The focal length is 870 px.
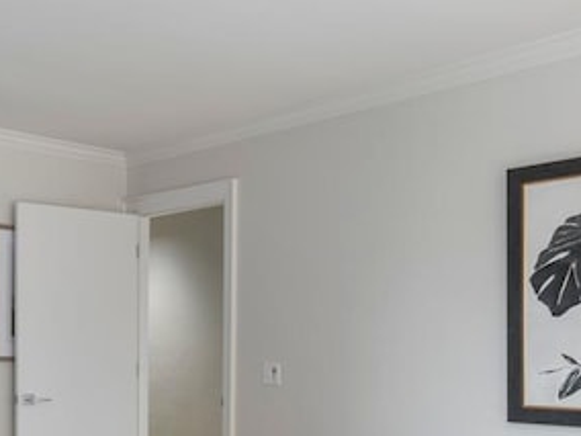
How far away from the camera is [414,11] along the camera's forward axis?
3.30 meters

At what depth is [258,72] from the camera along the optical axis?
3.91 metres

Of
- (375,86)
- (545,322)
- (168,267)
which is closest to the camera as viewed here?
(545,322)

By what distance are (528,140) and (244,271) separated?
167 centimetres

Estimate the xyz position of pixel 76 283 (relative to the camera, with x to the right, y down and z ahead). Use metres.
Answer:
(-1.27, 0.38, 5.04)

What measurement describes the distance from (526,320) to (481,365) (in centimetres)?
28

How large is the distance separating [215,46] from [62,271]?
201 centimetres

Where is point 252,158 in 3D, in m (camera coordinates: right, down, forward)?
(-0.21, -0.31, 4.79)

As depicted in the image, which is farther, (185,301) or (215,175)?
(185,301)

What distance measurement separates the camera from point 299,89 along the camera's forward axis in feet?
13.7

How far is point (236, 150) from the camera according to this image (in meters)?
4.89

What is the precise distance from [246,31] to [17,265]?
214 cm

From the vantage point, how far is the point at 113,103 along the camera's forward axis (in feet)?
14.2

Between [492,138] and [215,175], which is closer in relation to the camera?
[492,138]

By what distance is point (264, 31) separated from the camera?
3427mm

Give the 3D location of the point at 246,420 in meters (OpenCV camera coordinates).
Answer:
(-0.23, 1.08, 4.58)

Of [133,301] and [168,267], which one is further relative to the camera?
[168,267]

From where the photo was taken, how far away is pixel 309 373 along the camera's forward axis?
4305 mm

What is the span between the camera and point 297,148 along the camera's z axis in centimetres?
456

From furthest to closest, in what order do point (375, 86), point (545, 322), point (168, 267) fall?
point (168, 267), point (375, 86), point (545, 322)

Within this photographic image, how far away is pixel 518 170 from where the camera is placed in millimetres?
3674

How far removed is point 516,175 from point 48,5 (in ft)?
6.34

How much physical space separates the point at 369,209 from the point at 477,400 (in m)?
1.03
